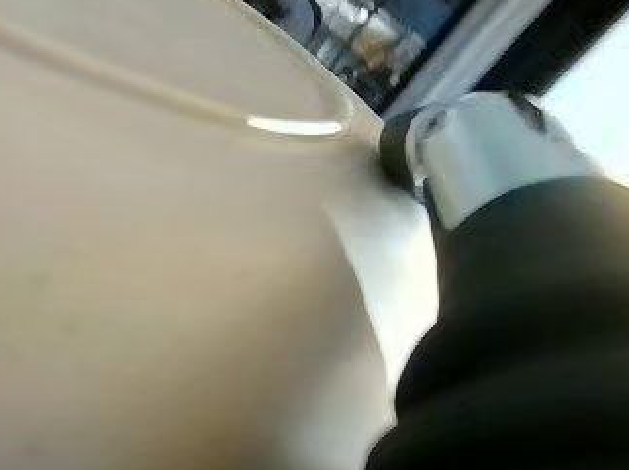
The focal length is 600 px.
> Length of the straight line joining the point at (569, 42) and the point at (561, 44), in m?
Looks like 0.003 m.
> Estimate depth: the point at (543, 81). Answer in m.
The depth is 0.282 m.
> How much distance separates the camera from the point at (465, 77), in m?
Approximately 0.306 m.
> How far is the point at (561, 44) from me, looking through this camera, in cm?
Roughly 27.6 cm from the viewpoint.
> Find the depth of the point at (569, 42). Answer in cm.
Maybe 27.4 cm.
